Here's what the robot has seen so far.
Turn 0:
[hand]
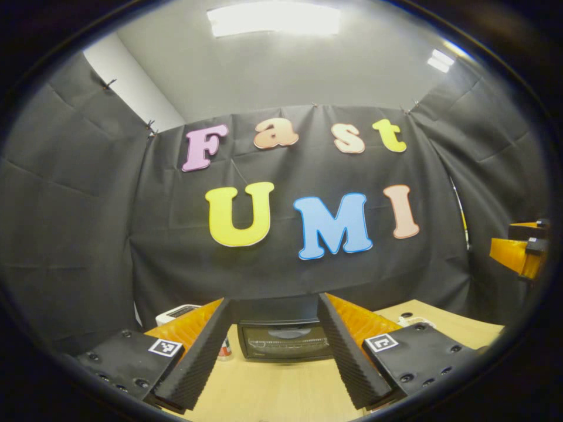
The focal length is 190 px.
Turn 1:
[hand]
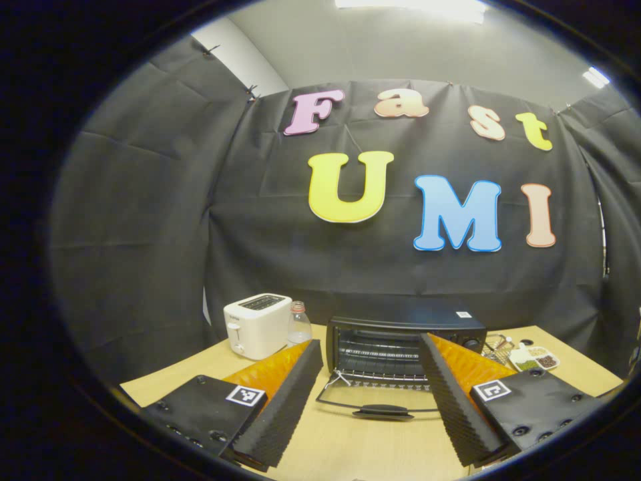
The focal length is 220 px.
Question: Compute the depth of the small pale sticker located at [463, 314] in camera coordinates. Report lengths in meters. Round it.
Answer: about 0.40 m

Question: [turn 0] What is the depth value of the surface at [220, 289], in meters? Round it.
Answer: about 0.79 m

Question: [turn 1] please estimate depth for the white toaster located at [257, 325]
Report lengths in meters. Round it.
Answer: about 0.51 m

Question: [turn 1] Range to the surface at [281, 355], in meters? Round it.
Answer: about 0.12 m

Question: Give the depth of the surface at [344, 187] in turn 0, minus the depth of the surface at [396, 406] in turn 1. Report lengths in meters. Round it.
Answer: 0.61 m

